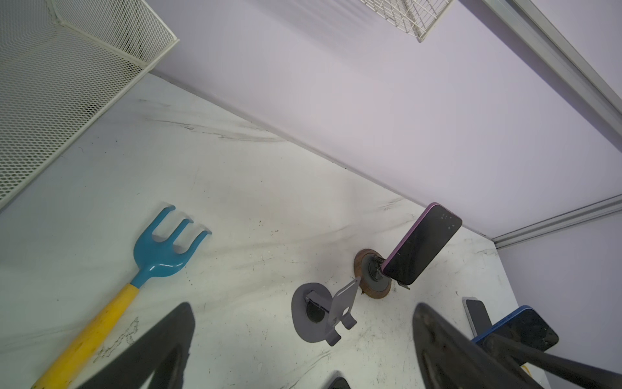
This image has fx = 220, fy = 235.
[INFO] the surface at (413, 136) distance to camera: 52.7 centimetres
[INFO] the surface at (181, 259) z distance from camera: 29.6 centimetres
[INFO] nearest to cam (the surface at (103, 301)|the surface at (339, 23)): the surface at (103, 301)
[INFO] the surface at (192, 370) observed depth: 26.5 centimetres
